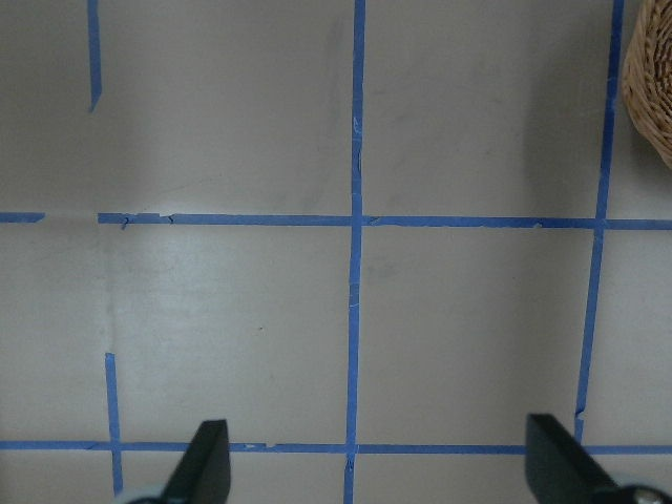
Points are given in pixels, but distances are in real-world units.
Q1. Find the distance between the point at <30, 172> and the point at <452, 339>. Tell me briefly.
A1. roughly 44 centimetres

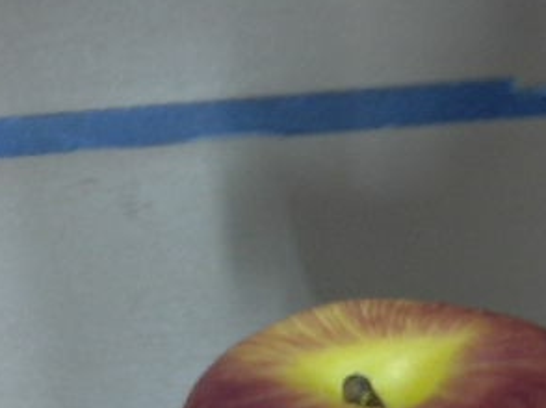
Q2. Find the distance between the point at <528, 175> and the point at <539, 358>. Tell me briefly.
A2. roughly 8 centimetres

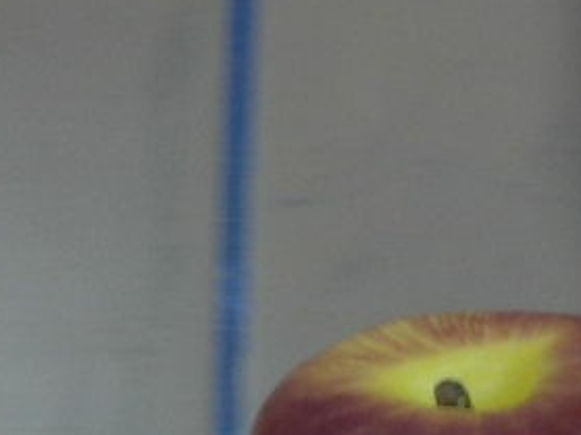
Q3. Find the distance between the point at <504, 15> and the point at <550, 236>. Tell me briefly.
A3. roughly 8 centimetres

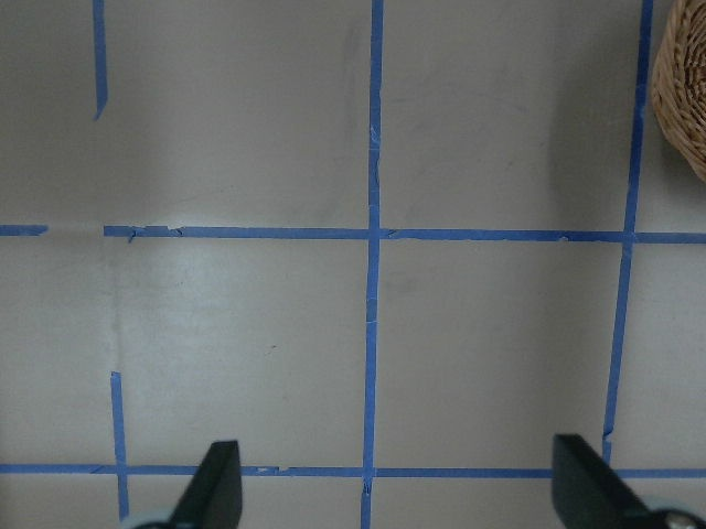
Q4. Find the distance between the point at <52, 399> and the point at <279, 97>. Tell me briefly.
A4. roughly 36 centimetres

